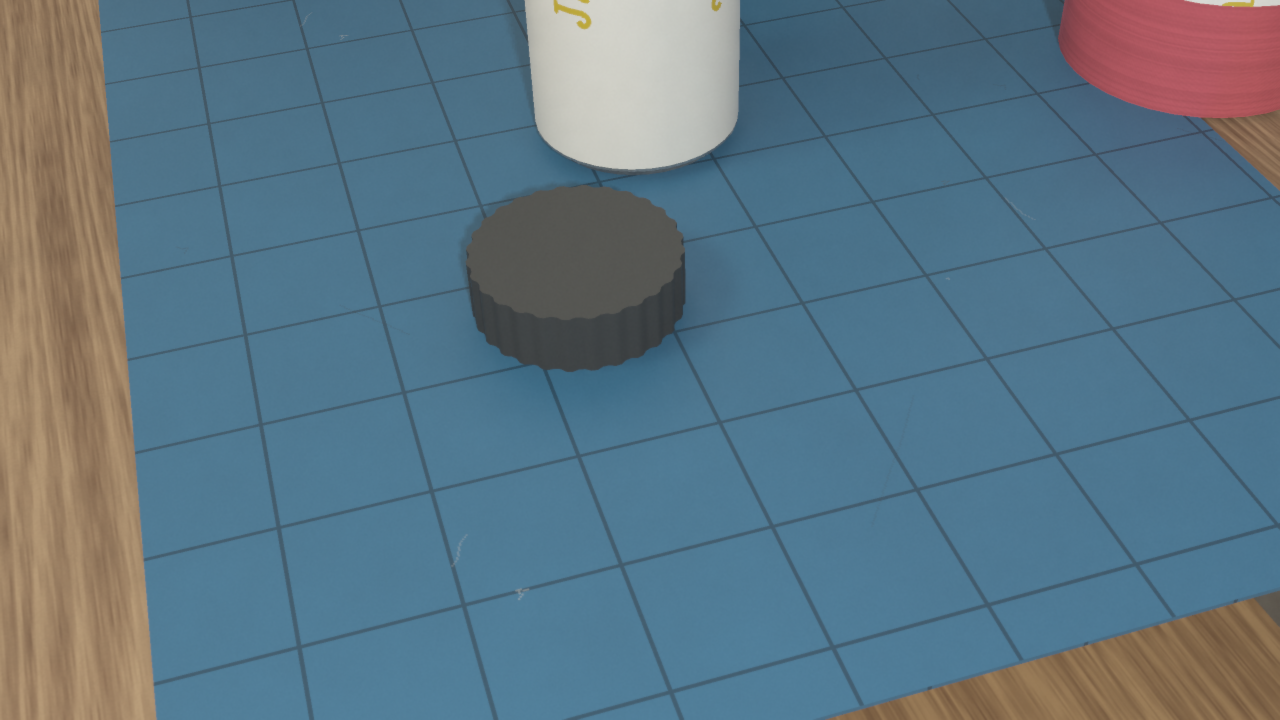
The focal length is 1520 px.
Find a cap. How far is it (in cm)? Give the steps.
Position in the image: (577, 277)
Edges: (469, 283), (684, 273)
Apparent size = √((684 − 469)² + (283 − 273)²) = 215 px
Real size ≈ 5.8 cm
Depth = focal length × real size ÷ apparent size = 1520 × 5.8 ÷ 215 = 41.0 cm
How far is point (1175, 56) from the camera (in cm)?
48.0
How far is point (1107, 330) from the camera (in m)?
0.414
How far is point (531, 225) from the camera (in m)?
0.427
